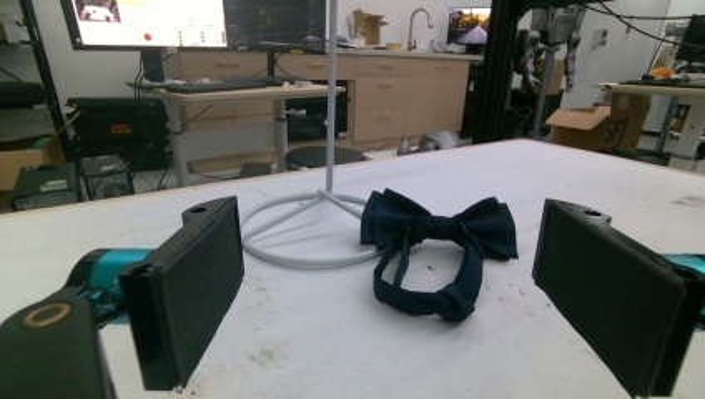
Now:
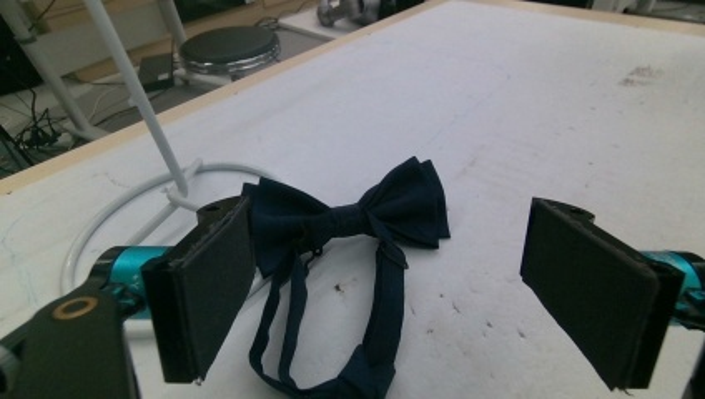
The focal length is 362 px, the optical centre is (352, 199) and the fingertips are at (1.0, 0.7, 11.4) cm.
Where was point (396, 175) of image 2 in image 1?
[481, 205]
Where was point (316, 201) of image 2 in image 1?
[423, 209]
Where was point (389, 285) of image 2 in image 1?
[473, 260]
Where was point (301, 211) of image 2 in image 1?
[412, 213]
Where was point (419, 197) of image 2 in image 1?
[497, 223]
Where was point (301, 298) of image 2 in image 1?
[405, 265]
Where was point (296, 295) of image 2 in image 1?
[403, 262]
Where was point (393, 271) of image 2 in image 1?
[476, 255]
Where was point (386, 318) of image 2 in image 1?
[470, 275]
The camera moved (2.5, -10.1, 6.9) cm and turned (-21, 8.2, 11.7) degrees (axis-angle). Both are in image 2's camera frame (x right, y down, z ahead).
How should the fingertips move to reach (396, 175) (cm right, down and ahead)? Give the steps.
In image 1: (481, 205)
Lens distortion: small
Without the rotation = (481, 205) rotated by (21, -8.2, -11.7) degrees = (417, 47)
Shift in y = 47 − 175 = -128 px
Pixels from centre = 47 − 199 = -152 px
Depth = (focal length × move down − pixels from centre × move ahead) / shift = (362 × (-10.1) − (-152) × 6.9) / (-128) = (-3656.2 − (-1048.8)) / (-128) = -2607.4 / (-128) = 20.4 cm
Right of the camera = (x − centre x) × depth / focal length = (396 − 352) × 20.4 / 362 = 2.5 cm
Down from the camera = (y − centre y) × depth / focal length = (175 − 199) × 20.4 / 362 = -1.4 cm
Offset = (right, down, depth) − fingertips = (2.5, -1.4, 20.4) − (1.0, 0.7, 11.4) = (1.5, -2.1, 9.0) cm
Would closing now pinch that exact spot? no
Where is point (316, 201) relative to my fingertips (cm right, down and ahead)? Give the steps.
In image 1: (423, 209)
Lens distortion: small
Without the rotation = (423, 209) rotated by (21, -8.2, -11.7) degrees = (359, 63)
Shift in y = 63 − 201 = -138 px
Pixels from centre = 63 − 199 = -136 px
Depth = (focal length × move down − pixels from centre × move ahead) / shift = (362 × (-10.1) − (-136) × 6.9) / (-138) = (-3656.2 − (-938.4)) / (-138) = -2717.8 / (-138) = 19.7 cm
Right of the camera = (x − centre x) × depth / focal length = (316 − 352) × 19.7 / 362 = -2.0 cm
Down from the camera = (y − centre y) × depth / focal length = (201 − 199) × 19.7 / 362 = 0.1 cm
Offset = (right, down, depth) − fingertips = (-2.0, 0.1, 19.7) − (1.0, 0.7, 11.4) = (-3.0, -0.6, 8.3) cm
Would closing now pinch that exact spot? no
